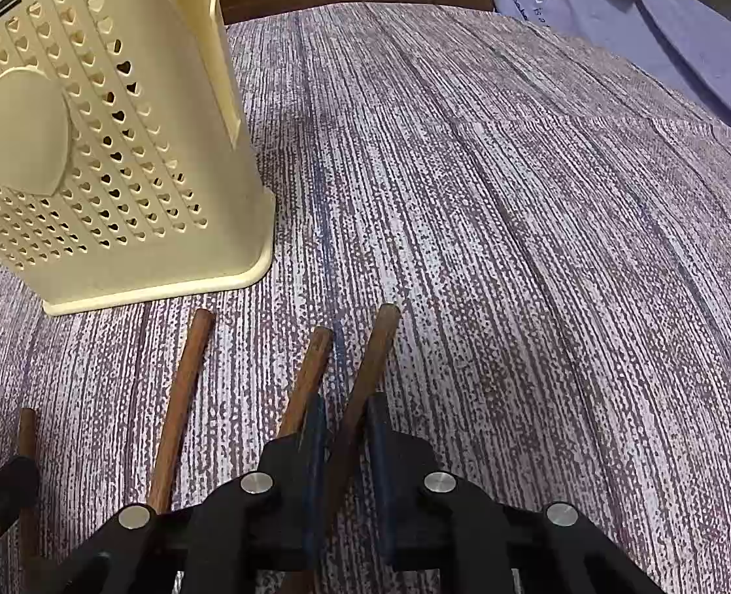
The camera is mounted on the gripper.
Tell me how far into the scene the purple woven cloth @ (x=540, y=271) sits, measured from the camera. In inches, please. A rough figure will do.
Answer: 6 inches
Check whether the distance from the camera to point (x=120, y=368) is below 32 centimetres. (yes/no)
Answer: Yes
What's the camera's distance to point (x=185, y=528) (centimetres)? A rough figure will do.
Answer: 7 centimetres
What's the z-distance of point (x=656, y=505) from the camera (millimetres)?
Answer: 97 millimetres
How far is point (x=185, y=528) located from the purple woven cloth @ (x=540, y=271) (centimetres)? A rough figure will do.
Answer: 15 centimetres
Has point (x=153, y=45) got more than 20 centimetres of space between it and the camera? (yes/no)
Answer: No
